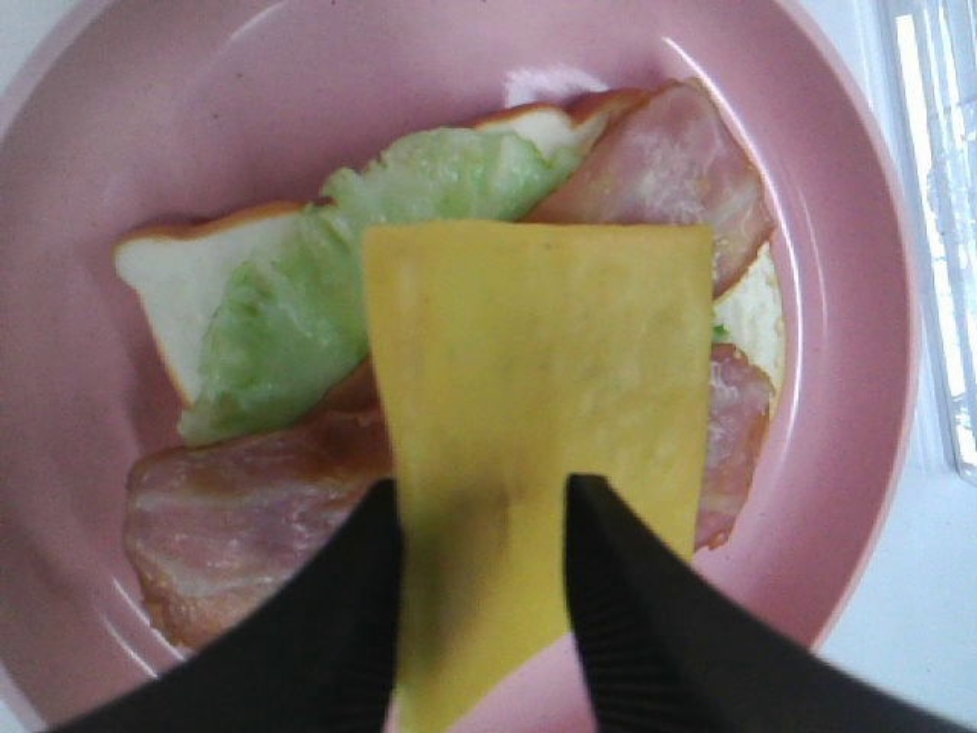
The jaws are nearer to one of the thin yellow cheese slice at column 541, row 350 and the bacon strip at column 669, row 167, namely the thin yellow cheese slice.
